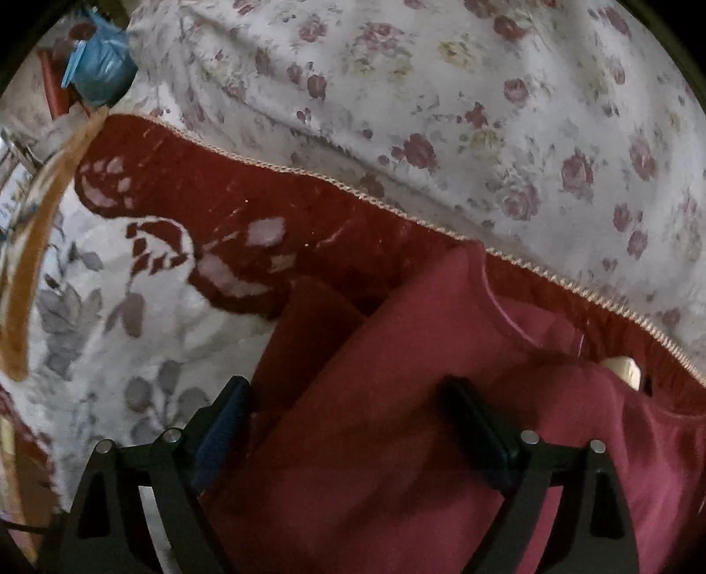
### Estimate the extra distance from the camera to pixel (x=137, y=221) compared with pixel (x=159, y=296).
My estimate is 0.045 m.

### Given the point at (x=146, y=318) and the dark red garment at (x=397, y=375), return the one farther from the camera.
My answer is the point at (x=146, y=318).

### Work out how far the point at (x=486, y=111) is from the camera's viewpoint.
The point at (x=486, y=111) sits about 0.121 m away.

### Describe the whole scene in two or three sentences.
Two black gripper fingers reach in from the bottom edge over a rumpled, plain dark red cloth. Behind it are a white and red patterned fabric with a braided trim and a pale fabric printed with small roses. A crinkled blue plastic item sits at the upper left.

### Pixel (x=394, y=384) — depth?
The camera is 0.098 m from pixel (x=394, y=384).

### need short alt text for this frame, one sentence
Black gripper fingers over a crumpled maroon cloth lying on floral fabrics.

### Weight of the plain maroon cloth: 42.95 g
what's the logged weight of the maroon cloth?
42.95 g

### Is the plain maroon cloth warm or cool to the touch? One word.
Unknown

